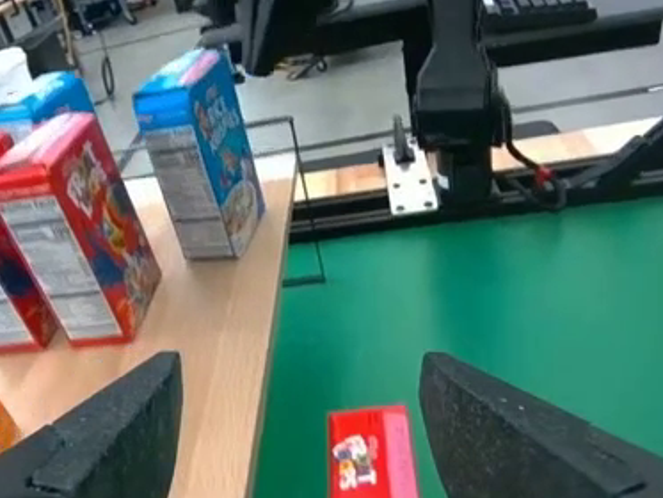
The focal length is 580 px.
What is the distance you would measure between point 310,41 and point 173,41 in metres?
4.284

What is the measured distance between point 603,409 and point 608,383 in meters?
0.027

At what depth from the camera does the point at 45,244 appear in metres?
0.293

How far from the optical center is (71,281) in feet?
1.008

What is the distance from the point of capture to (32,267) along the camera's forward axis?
0.302m

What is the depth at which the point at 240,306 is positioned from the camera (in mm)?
350

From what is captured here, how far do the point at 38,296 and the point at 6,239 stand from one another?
0.042 metres

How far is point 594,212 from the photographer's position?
0.627 m

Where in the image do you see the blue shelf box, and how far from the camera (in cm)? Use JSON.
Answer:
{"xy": [201, 153], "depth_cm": 34.6}

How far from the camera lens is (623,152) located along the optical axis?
622mm

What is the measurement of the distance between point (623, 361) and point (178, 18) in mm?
5629

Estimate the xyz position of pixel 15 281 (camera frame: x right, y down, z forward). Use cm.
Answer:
(-18.8, 1.9, 31.9)

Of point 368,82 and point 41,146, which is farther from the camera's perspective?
point 368,82

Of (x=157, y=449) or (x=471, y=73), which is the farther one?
(x=471, y=73)

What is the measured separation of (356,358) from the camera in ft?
1.653

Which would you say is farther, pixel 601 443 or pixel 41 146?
pixel 41 146

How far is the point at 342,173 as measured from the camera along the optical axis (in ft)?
2.563

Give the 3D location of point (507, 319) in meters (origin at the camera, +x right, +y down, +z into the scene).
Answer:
(0.149, 0.061, 0.519)
